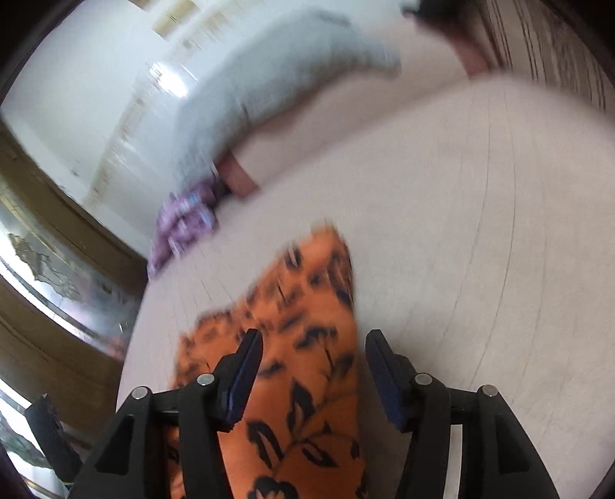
What is the depth value of the spot at pixel (404, 134)? about 33.0 centimeters
How far does the spot at pixel (415, 288) sit from the spot at pixel (235, 374)? about 15.7 centimeters
So how much further back is the spot at pixel (222, 90) than the spot at pixel (235, 374), then? about 33.7 centimeters
Which lies at the greater depth: the spot at pixel (286, 173) or the spot at pixel (415, 288)? the spot at pixel (286, 173)
From where this photo was taken, how far away is the spot at pixel (179, 282)? about 54.0 centimeters
